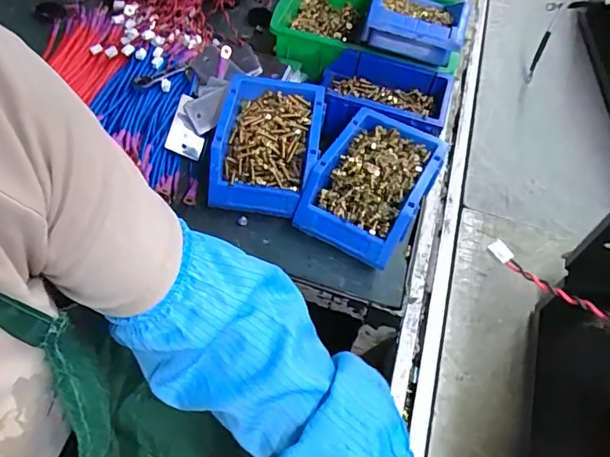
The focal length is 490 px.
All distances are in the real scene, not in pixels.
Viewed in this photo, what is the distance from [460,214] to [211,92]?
1.091 ft

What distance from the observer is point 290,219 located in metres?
0.508

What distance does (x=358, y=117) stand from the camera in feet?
1.753

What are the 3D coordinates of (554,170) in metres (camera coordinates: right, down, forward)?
(0.325, -0.076, 0.632)

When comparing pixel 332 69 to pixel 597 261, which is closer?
pixel 597 261

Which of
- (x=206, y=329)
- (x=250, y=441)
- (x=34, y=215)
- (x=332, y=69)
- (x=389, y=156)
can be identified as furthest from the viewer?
(x=332, y=69)

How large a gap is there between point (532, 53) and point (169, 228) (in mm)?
667

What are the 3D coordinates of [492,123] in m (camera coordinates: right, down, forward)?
(0.269, -0.151, 0.695)

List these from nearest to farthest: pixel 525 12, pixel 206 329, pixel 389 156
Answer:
1. pixel 206 329
2. pixel 389 156
3. pixel 525 12

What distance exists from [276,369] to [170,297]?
0.271ft

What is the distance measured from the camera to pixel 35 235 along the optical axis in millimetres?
224

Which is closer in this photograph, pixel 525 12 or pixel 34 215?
pixel 34 215

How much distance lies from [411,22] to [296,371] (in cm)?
42.1

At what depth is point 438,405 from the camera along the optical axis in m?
0.448

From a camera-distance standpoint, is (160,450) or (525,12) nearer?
(160,450)

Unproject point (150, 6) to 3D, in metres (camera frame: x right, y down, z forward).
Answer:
(-0.212, -0.305, 0.669)

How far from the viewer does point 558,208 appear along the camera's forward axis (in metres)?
0.585

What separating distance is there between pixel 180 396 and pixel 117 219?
143 mm

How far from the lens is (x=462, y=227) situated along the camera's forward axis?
1.865 feet

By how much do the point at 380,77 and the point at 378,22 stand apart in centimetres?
6.6

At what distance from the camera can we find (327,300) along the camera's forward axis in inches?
19.44

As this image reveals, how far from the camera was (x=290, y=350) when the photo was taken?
322 mm

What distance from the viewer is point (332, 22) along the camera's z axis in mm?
704
